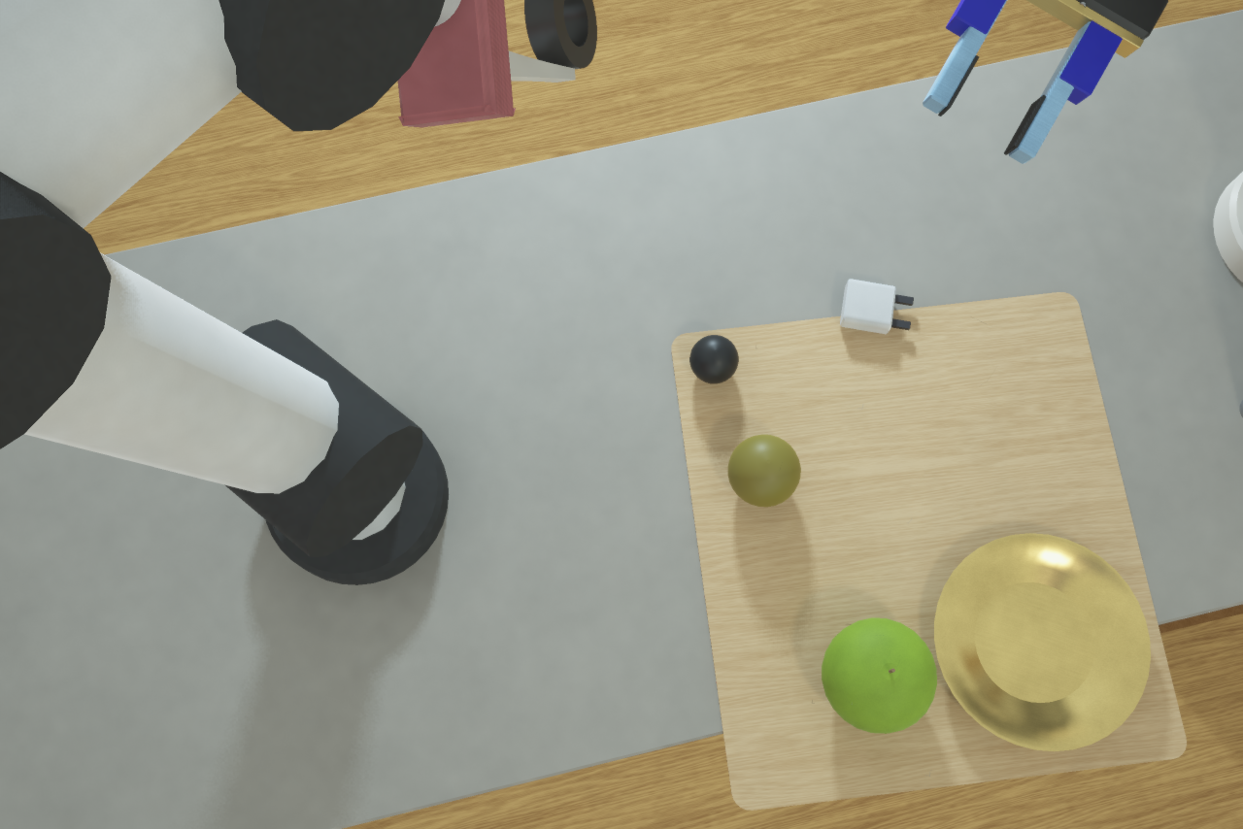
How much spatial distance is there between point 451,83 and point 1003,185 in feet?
1.984

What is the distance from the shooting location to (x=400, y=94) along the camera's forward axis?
580 millimetres

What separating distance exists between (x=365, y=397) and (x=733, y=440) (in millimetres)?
327

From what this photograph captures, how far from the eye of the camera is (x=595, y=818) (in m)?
1.715

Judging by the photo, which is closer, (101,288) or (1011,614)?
(101,288)

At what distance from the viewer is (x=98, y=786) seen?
0.863 meters

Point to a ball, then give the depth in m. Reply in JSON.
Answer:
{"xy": [714, 359], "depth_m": 0.914}

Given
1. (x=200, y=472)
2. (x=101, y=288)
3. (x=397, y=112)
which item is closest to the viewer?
(x=101, y=288)

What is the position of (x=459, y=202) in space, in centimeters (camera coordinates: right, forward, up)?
(-14.0, 100.1, 18.4)

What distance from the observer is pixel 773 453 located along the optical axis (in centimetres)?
87.4

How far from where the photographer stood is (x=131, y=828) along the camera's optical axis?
2.802 feet

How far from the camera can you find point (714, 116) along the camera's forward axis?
205.5 cm

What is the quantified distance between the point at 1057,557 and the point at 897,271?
269mm

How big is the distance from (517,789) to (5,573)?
985 mm

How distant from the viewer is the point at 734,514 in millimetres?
917

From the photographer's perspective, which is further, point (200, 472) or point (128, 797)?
point (128, 797)

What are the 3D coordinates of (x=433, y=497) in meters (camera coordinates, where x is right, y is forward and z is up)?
(-0.145, 0.889, -0.064)

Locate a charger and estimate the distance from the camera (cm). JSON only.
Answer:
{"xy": [872, 307], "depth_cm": 94.7}

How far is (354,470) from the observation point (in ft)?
2.294
